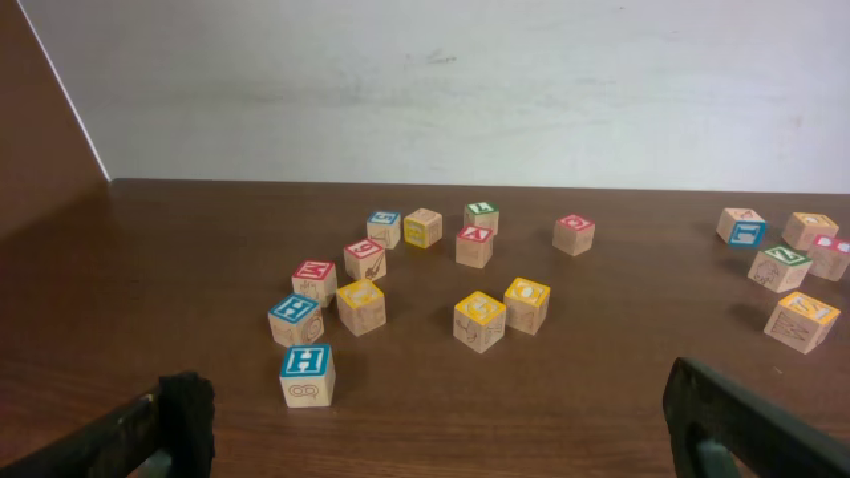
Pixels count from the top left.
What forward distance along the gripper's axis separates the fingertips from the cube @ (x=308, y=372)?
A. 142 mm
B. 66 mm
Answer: A. 142 mm
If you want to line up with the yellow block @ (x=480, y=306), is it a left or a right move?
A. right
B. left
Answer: A. right
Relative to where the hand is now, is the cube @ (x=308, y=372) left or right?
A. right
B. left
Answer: B. left
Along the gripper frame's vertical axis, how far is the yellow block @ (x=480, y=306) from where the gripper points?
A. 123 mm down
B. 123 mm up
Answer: A. 123 mm down
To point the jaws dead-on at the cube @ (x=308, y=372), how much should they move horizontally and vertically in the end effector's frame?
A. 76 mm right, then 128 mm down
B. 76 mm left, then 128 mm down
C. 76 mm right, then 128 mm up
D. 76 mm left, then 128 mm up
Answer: B. 76 mm left, then 128 mm down
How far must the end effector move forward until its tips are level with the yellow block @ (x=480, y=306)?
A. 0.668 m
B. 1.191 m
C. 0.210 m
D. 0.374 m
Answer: C. 0.210 m
